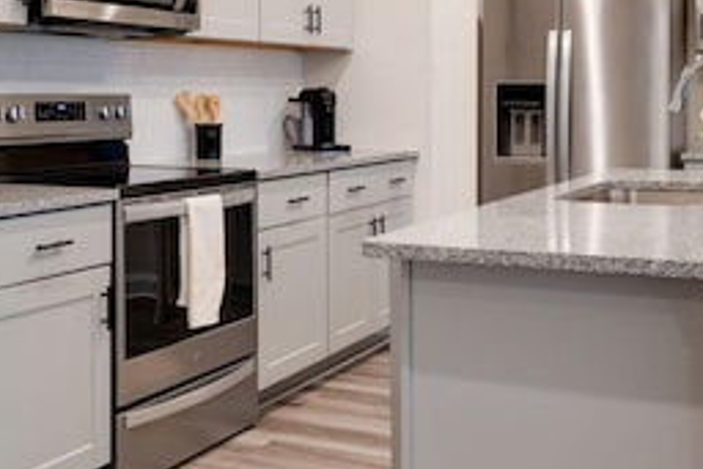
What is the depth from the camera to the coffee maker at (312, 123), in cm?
482.8
